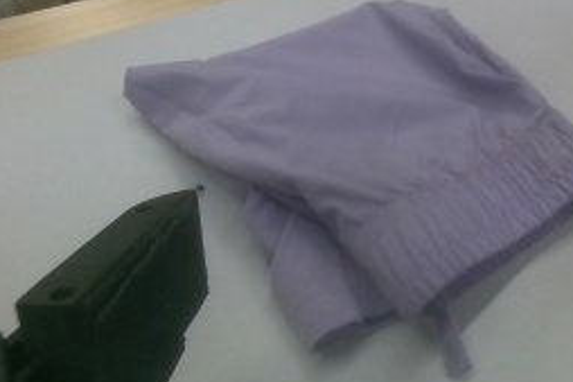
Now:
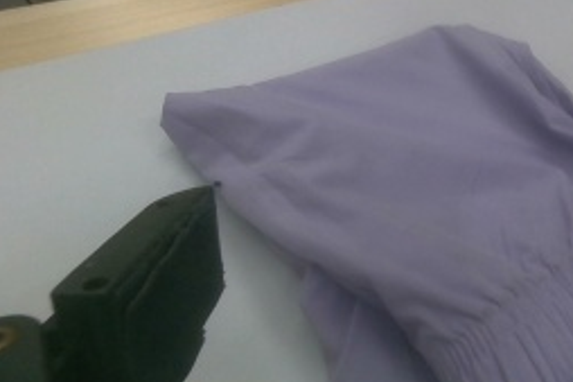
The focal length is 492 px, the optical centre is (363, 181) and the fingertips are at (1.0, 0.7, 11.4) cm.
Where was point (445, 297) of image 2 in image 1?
[356, 190]
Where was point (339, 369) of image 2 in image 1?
[275, 263]
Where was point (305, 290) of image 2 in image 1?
[247, 206]
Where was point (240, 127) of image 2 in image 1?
[192, 89]
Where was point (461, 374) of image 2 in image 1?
[369, 246]
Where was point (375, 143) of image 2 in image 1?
[308, 91]
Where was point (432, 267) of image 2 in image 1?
[347, 172]
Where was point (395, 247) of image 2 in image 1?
[317, 160]
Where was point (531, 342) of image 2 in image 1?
[429, 221]
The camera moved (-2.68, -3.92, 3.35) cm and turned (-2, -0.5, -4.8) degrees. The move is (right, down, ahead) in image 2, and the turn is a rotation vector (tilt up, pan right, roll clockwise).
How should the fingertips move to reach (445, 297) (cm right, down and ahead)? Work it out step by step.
In image 1: (356, 190)
Lens distortion: small
With the camera's turn undone = (356, 190) rotated by (2, 0.5, 4.8) degrees = (360, 172)
Parallax in y = 172 - 297 = -125 px
Pixels from centre = 172 - 181 = -9 px
Depth = (focal length × move down - pixels from centre × move ahead) / parallax = (492 × (-3.92) - (-9) × 3.35) / (-125) = (-1928.64 - (-30.15)) / (-125) = -1898.49 / (-125) = 15.2 cm
Right of the camera = (x - centre x) × depth / focal length = (445 - 363) × 15.2 / 492 = 2.5 cm
Down from the camera = (y - centre y) × depth / focal length = (297 - 181) × 15.2 / 492 = 3.6 cm
From the fingertips = (right, down, depth) - fingertips = (2.5, 3.6, 15.2) - (1.0, 0.7, 11.4) = (1.5, 2.9, 3.8) cm
Would the fingertips close on that exact spot? no
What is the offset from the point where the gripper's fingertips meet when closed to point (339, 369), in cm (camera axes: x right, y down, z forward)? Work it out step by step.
In image 1: (275, 263)
Lens distortion: small
With the camera's turn undone = (275, 263) rotated by (2, 0.5, 4.8) degrees = (274, 238)
Parallax in y = 238 - 369 = -131 px
Pixels from centre = 238 - 181 = 57 px
Depth = (focal length × move down - pixels from centre × move ahead) / parallax = (492 × (-3.92) - 57 × 3.35) / (-131) = (-1928.64 - 190.95) / (-131) = -2119.59 / (-131) = 16.2 cm
Right of the camera = (x - centre x) × depth / focal length = (339 - 363) × 16.2 / 492 = -0.8 cm
Down from the camera = (y - centre y) × depth / focal length = (369 - 181) × 16.2 / 492 = 6.2 cm
From the fingertips = (right, down, depth) - fingertips = (-0.8, 6.2, 16.2) - (1.0, 0.7, 11.4) = (-1.8, 5.5, 4.8) cm
Would the fingertips close on that exact spot? no
